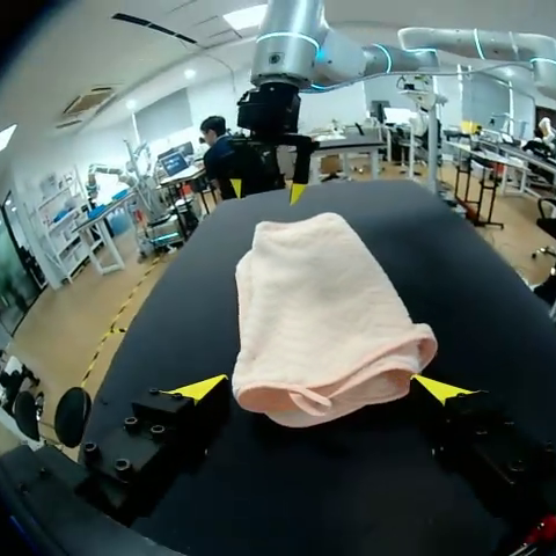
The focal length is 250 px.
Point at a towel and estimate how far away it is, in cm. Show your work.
Position in the image: (322, 314)
Edges: (239, 330), (405, 307)
Apparent size = √((405 − 239)² + (330 − 307)²) = 168 px
True size ≈ 17.7 cm
Distance = focal length × true size / apparent size = 250 × 17.7 / 168 = 26.3 cm
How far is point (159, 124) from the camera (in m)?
3.40
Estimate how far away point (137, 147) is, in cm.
202.6
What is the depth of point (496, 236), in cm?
187.8
